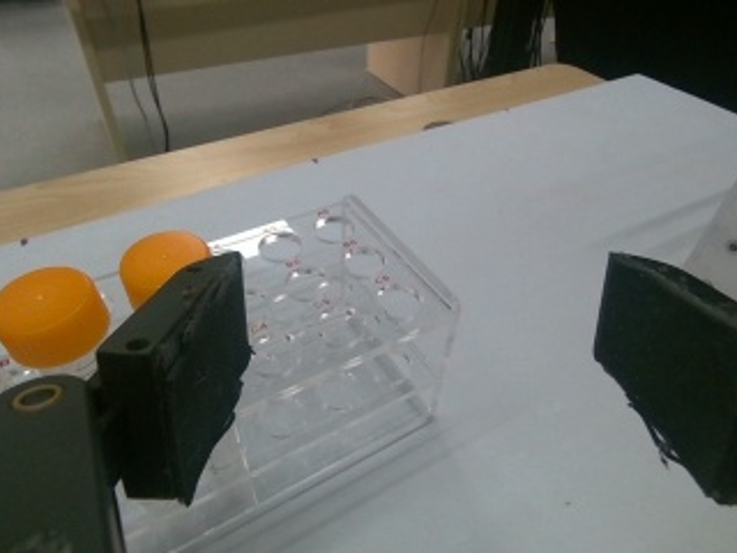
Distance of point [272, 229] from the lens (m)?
approximately 0.209 m
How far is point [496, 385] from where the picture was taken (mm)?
approximately 240 mm
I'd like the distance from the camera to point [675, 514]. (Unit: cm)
approximately 19.7 cm
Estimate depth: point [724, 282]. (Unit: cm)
approximately 27.5 cm
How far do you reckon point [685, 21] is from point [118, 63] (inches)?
approximately 52.4 in
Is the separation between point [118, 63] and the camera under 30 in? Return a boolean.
false
